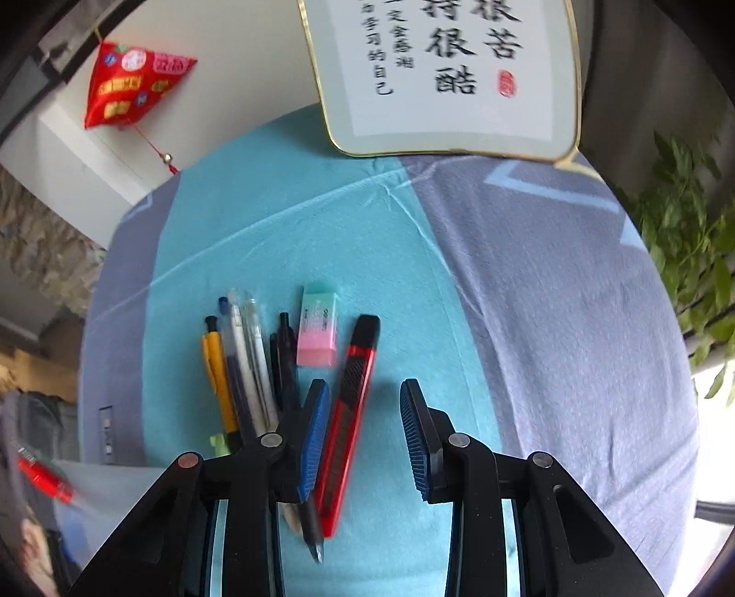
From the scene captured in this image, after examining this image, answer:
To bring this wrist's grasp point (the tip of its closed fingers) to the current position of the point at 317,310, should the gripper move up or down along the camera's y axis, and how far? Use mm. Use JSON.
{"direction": "up", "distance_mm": 38}

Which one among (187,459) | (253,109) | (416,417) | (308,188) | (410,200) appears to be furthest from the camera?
(253,109)

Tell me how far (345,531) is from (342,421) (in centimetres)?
6.1

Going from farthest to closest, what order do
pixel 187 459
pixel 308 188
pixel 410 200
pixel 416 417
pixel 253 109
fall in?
pixel 253 109
pixel 308 188
pixel 410 200
pixel 416 417
pixel 187 459

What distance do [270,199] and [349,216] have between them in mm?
77

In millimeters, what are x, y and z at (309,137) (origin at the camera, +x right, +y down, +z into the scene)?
(-53, -167, 228)

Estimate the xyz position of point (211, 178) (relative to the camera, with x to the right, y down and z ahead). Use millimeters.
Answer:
(-169, -149, 252)

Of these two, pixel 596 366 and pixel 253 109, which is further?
pixel 253 109

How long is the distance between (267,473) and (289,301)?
0.117 metres

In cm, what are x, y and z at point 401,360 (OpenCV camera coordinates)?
(1.8, 2.3, 14.0)

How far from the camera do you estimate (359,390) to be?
0.133 metres

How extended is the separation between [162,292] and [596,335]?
322mm

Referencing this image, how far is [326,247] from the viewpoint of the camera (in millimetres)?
174

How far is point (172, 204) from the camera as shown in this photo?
261mm

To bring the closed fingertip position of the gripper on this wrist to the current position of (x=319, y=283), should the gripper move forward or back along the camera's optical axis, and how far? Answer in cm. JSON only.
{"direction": "forward", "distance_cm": 2.9}

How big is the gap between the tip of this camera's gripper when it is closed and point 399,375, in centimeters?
1.9

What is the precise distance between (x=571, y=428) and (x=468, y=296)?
90 mm

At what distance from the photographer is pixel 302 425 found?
0.089 m

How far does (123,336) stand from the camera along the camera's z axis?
0.206 m

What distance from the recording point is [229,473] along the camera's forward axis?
66 millimetres

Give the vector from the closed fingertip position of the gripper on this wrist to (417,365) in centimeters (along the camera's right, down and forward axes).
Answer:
(2.5, -1.1, 0.8)

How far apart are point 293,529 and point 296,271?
0.154 meters

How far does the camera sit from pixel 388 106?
0.528ft

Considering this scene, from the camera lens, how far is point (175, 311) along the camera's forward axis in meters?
0.193

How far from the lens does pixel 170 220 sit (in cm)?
24.8

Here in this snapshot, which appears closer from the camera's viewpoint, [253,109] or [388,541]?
[388,541]

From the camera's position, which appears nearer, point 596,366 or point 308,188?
point 596,366
